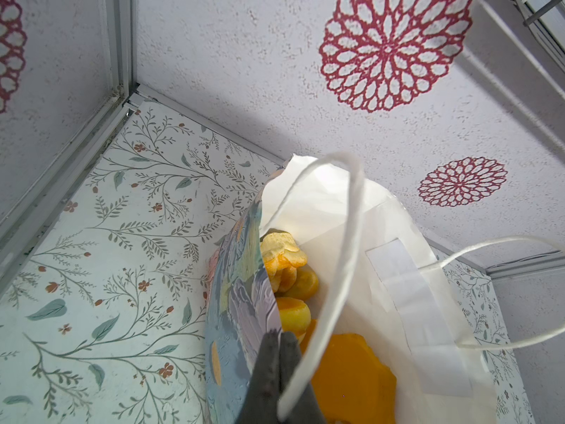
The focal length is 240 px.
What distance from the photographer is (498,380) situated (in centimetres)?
61.4

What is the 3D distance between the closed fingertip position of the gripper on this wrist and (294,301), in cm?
17.3

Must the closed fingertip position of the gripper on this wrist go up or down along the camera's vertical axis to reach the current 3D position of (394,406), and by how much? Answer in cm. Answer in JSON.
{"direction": "down", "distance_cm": 12.0}

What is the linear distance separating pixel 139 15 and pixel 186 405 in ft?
1.775

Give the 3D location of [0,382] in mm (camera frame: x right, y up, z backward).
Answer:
(-286, -163, -236)

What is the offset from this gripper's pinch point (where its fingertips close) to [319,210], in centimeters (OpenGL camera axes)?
(4.1, 5.2, -16.3)

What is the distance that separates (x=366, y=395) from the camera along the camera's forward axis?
22.5 centimetres

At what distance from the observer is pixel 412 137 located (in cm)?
48.3

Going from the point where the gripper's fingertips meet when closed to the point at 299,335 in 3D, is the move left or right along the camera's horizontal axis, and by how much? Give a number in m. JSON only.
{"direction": "right", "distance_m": 0.020}

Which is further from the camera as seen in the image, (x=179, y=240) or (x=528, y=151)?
(x=528, y=151)

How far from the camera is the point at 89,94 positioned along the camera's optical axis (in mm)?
399

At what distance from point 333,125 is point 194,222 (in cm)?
32.2

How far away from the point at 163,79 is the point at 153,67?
0.078ft

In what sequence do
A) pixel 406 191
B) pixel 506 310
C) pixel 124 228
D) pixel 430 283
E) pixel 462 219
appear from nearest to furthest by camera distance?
pixel 430 283, pixel 124 228, pixel 406 191, pixel 462 219, pixel 506 310

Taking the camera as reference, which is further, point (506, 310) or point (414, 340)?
point (506, 310)

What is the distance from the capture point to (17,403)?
236 millimetres

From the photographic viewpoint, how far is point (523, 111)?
40.9 cm

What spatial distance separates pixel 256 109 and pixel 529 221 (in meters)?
0.744

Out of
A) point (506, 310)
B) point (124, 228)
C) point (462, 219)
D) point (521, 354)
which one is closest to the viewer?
point (124, 228)

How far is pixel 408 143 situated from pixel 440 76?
5.14 inches

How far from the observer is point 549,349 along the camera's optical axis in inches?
26.88

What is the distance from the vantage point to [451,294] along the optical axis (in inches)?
8.32

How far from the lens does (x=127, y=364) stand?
0.944ft

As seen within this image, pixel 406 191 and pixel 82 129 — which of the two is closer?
pixel 82 129

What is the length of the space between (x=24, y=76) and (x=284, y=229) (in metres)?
0.347

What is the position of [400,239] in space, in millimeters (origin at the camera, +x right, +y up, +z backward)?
(111, -24, -226)

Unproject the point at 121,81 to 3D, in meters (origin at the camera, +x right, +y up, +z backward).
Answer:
(-0.302, 0.229, -0.438)
